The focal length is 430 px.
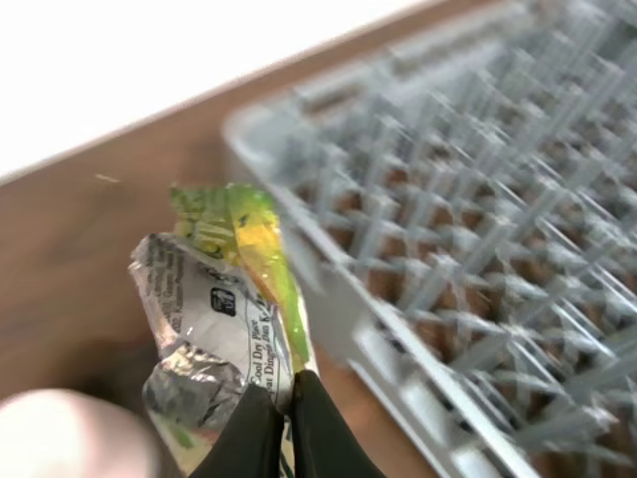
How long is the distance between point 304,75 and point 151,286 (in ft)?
1.375

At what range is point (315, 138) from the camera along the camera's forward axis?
1.224ft

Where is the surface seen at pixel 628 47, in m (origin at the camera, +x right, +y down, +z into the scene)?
(0.344, -0.214, 0.504)

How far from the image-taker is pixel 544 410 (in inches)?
11.54

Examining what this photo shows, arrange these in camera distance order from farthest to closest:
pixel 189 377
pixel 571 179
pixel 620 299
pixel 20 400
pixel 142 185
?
pixel 571 179
pixel 142 185
pixel 620 299
pixel 20 400
pixel 189 377

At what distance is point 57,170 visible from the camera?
1.245ft

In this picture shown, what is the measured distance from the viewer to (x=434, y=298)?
336mm

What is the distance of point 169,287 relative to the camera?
0.120 meters

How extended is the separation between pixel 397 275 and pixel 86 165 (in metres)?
0.297

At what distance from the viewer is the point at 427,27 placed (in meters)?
0.568

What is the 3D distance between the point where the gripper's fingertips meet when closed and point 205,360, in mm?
28

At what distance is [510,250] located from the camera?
0.359 meters

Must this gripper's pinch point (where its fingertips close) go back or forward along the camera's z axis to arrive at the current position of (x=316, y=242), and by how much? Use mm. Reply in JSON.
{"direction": "forward", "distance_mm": 151}

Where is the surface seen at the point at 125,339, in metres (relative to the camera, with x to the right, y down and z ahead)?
(-0.141, 0.073, 0.303)

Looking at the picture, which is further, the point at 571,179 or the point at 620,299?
the point at 571,179

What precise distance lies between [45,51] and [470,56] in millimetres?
359

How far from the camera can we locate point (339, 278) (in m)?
0.240

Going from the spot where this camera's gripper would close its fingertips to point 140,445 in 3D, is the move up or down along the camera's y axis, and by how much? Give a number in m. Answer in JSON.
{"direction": "down", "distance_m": 0.092}

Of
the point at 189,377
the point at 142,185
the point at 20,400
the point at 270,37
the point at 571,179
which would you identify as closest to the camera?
the point at 189,377

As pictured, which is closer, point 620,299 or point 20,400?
point 20,400

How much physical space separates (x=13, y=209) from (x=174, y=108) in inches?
7.16

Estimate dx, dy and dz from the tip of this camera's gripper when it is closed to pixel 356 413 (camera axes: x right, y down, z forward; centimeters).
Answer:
(3.3, 8.4, 19.7)

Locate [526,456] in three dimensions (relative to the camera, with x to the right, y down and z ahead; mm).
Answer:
(128, 134, 274)

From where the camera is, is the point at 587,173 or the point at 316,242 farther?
the point at 587,173

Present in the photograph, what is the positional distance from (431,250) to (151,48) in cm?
30.9

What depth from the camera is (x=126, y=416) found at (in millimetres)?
258

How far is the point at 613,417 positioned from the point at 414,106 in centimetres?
27.8
